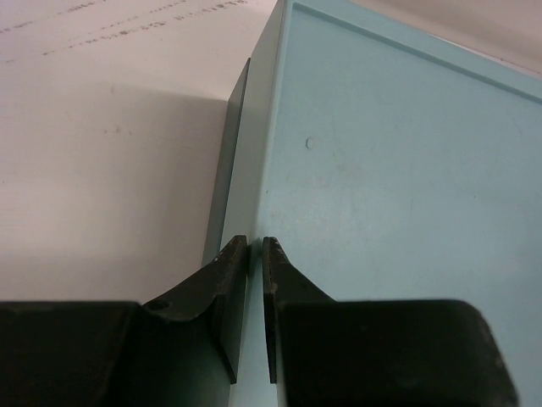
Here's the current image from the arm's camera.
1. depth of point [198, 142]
312 mm
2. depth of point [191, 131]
311 mm
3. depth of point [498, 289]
197 mm
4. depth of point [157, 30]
309 mm
